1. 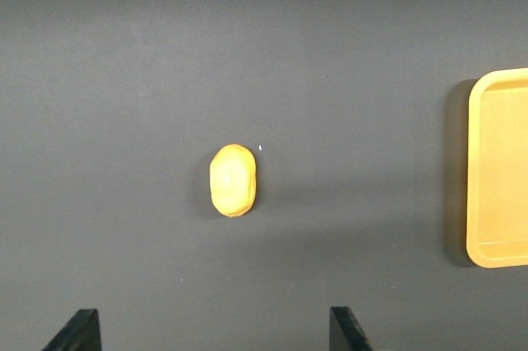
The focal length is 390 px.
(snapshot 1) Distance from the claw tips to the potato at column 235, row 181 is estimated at 33 centimeters.
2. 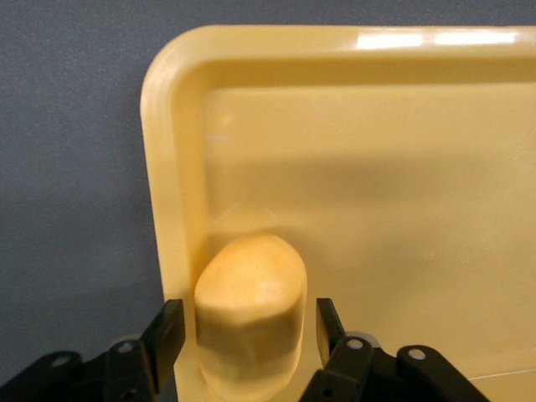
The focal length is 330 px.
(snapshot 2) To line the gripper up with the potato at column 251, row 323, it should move 0 centimeters to the right and 1 centimeter up.
